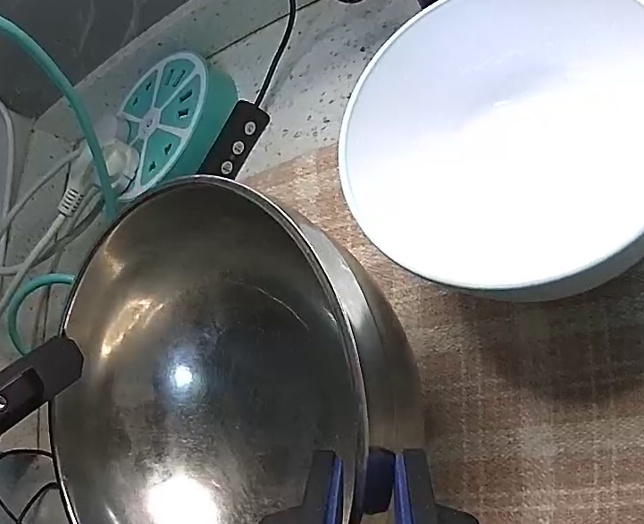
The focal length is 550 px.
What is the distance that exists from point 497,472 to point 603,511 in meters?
0.039

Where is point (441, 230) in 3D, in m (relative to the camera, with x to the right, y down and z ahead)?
(0.031, -0.009, 0.143)

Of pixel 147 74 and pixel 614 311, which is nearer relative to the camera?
pixel 614 311

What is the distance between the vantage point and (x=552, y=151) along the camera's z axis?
0.133m

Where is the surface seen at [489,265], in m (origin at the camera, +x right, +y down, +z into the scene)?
(0.041, 0.000, 0.131)

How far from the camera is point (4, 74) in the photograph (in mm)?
414

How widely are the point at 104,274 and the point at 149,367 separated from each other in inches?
1.50

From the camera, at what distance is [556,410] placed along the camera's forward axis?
163 mm

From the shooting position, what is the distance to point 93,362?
0.652ft

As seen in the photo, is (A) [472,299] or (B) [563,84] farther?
(A) [472,299]

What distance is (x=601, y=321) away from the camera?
164 millimetres

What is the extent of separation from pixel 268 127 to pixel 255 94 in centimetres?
3.5

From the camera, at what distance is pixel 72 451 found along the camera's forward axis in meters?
0.188

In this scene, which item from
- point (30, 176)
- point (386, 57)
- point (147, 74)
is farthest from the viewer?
point (30, 176)

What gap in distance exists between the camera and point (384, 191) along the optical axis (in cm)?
15.9

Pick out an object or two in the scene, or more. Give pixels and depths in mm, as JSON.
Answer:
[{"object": "white bowl", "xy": [524, 132], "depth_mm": 139}, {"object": "steel bowl", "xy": [202, 383], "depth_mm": 185}, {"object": "teal round power strip", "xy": [175, 114], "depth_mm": 353}]

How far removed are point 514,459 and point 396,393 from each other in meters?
0.070

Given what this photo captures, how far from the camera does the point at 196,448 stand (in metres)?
0.182
